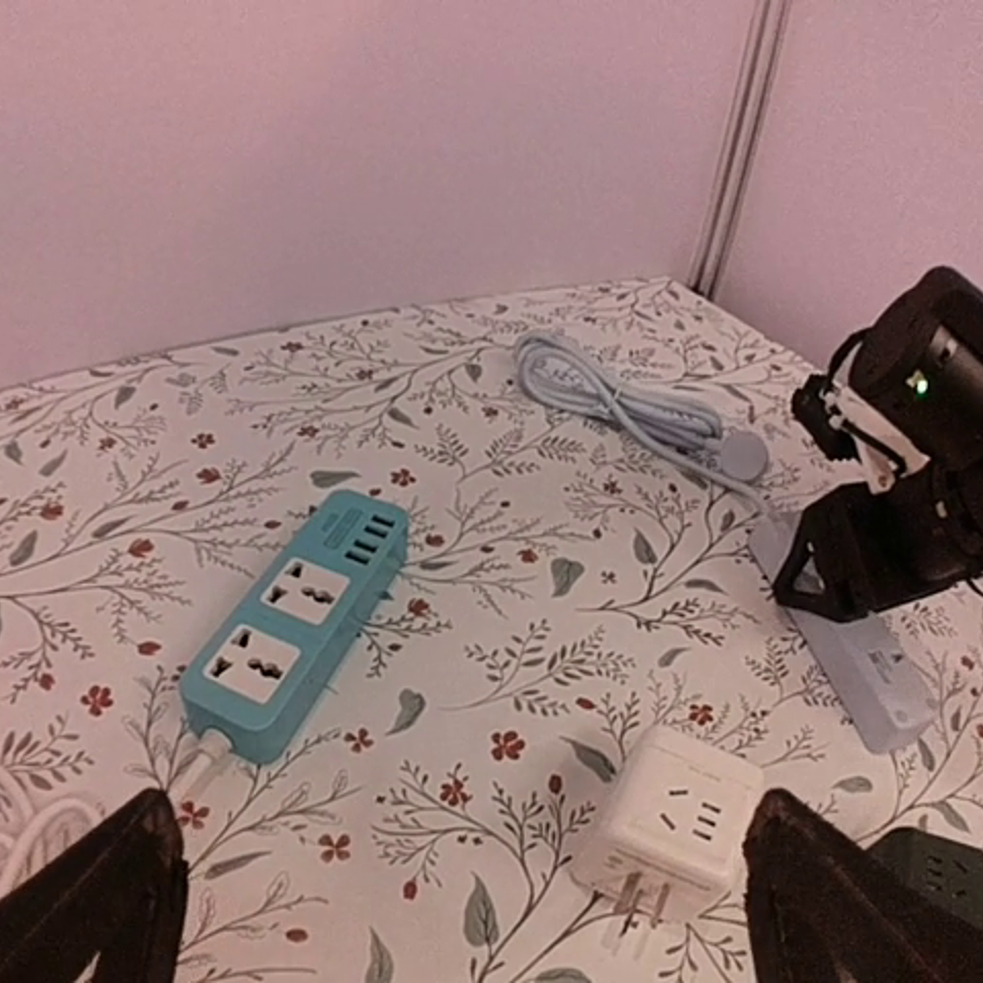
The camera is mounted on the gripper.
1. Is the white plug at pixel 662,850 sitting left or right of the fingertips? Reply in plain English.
The lateral correction needed for the white plug at pixel 662,850 is to the right.
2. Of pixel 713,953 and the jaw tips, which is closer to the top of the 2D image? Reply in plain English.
The jaw tips are nearer the top of the 2D image than pixel 713,953.
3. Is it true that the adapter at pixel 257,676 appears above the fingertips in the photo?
Yes.
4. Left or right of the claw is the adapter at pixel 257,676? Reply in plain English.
In the photo, the adapter at pixel 257,676 is found to the left of the gripper.
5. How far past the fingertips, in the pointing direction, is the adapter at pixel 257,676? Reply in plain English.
The axial distance from the jaws to the adapter at pixel 257,676 is 0.164 m.
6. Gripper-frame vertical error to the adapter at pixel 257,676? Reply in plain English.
For the arm to point straight at the adapter at pixel 257,676, its up/down shift in the gripper's own frame is 0.112 m down.
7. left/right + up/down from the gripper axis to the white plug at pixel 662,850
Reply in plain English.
The sideways and vertical offset from the gripper's axis to the white plug at pixel 662,850 is 0.071 m right and 0.126 m down.
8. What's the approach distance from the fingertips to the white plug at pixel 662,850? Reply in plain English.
Ignoring sideways offset, the white plug at pixel 662,850 is ahead of the fingertips along the gripper's pointing direction by 0.082 m.
